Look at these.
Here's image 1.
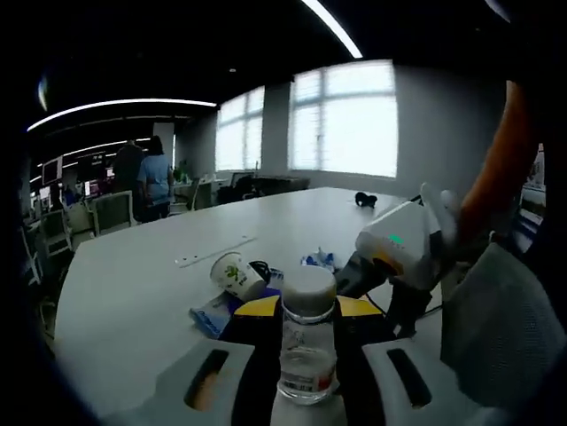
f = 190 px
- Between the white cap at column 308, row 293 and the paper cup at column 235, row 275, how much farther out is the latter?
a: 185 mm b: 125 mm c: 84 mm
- a
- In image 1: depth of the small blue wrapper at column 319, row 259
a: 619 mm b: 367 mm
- b
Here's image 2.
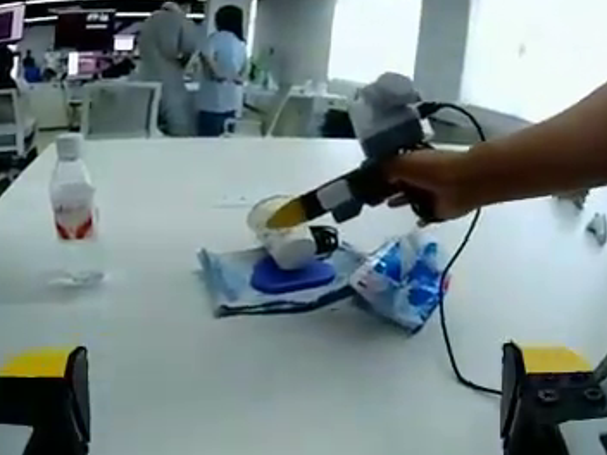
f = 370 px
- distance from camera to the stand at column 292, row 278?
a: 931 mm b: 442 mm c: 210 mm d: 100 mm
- b
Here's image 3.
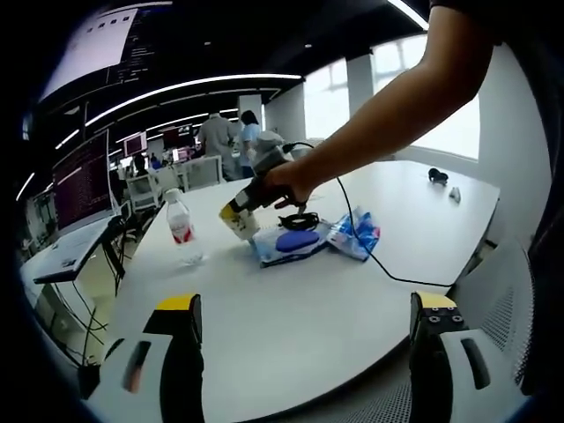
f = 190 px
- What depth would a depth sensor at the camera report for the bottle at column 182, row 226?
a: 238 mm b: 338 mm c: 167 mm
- b
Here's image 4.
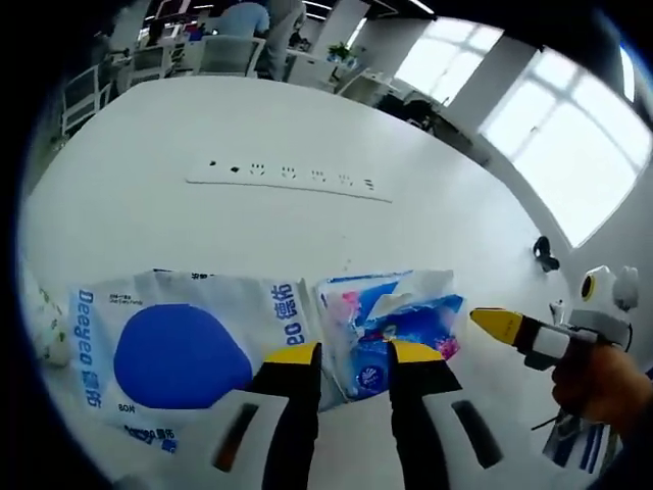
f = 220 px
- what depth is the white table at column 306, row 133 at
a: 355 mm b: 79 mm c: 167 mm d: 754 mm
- a
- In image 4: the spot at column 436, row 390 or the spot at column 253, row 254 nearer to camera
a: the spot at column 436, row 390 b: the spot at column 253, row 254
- a
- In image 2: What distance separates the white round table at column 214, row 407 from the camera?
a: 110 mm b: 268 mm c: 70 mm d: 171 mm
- b
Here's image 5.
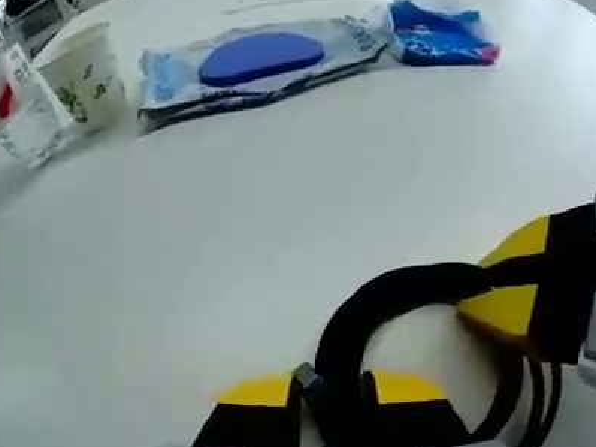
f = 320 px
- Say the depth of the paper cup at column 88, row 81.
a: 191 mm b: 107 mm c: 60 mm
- a
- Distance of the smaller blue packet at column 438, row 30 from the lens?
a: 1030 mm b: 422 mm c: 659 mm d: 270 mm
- d
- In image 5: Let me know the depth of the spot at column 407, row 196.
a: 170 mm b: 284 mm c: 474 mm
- a
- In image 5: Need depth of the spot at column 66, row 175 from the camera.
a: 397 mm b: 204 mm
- b
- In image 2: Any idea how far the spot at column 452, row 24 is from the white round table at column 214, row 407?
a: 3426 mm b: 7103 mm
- a
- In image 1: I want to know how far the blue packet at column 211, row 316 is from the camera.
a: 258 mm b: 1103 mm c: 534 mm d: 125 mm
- a
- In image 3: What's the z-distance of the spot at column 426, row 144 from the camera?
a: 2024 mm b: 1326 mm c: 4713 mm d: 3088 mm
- a
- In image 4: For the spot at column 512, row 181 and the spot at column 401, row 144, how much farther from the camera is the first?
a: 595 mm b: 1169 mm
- b
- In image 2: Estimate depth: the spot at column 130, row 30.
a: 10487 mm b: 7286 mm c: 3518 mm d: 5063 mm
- d
